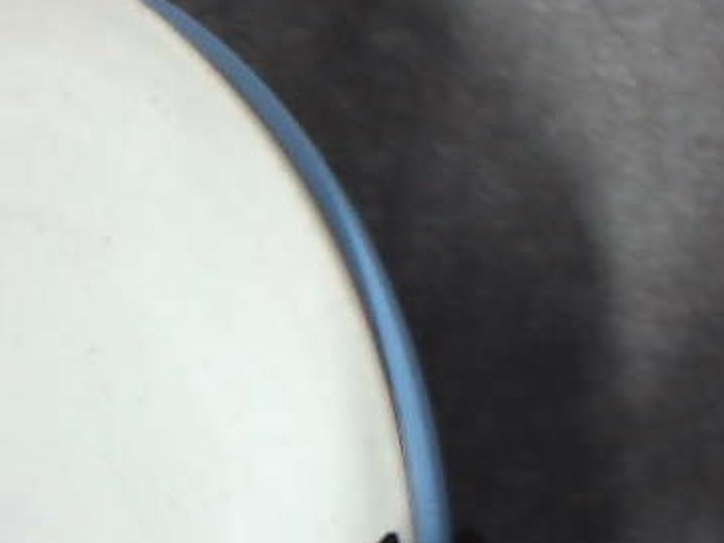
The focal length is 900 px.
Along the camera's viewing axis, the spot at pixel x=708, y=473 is 0.130 metres out.
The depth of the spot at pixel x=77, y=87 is 0.150 metres.
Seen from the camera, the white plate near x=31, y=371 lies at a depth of 0.159 metres.
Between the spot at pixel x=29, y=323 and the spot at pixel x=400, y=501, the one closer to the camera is the spot at pixel x=400, y=501.
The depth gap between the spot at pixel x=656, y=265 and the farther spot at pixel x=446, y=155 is 0.023 metres.
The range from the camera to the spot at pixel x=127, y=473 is 0.149 metres.
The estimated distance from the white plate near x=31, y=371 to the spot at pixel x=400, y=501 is 0.078 metres.
